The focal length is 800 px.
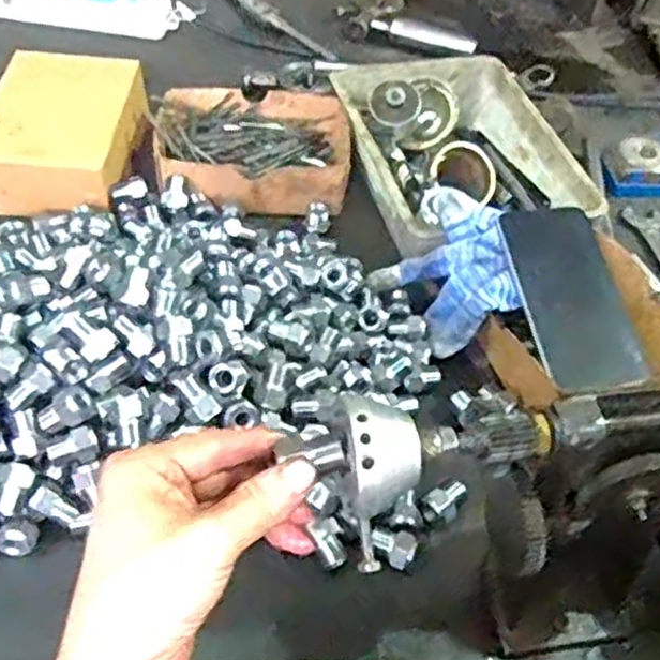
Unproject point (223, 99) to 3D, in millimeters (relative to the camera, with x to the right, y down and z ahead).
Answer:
(-101, -218, 760)

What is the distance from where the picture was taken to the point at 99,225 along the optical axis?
2.030 ft

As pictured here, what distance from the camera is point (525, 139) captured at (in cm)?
75.1

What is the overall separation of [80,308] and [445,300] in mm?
273

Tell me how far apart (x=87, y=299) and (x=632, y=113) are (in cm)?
67.4

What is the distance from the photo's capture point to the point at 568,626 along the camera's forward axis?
1.539 ft

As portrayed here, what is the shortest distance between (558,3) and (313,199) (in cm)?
54.2

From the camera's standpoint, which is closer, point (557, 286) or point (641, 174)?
point (557, 286)

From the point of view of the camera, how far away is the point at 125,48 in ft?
3.022

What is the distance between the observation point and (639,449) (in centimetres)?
38.4

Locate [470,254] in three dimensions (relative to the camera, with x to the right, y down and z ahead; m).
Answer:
(0.107, -0.057, 0.610)

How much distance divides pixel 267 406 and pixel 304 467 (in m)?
0.177

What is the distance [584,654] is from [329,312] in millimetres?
283

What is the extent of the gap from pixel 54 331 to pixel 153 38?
54.7 centimetres

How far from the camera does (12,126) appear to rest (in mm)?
685

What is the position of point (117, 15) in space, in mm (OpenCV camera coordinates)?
(-243, -359, 922)

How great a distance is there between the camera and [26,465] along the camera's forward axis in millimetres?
466

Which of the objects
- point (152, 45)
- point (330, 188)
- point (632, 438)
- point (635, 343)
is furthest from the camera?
point (152, 45)

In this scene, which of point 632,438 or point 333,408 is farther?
point 333,408

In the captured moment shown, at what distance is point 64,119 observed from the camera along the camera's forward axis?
695 mm

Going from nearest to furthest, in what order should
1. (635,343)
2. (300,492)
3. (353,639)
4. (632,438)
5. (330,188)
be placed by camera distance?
(300,492) < (632,438) < (353,639) < (635,343) < (330,188)

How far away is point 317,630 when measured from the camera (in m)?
0.462

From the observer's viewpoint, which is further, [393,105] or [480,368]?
[393,105]
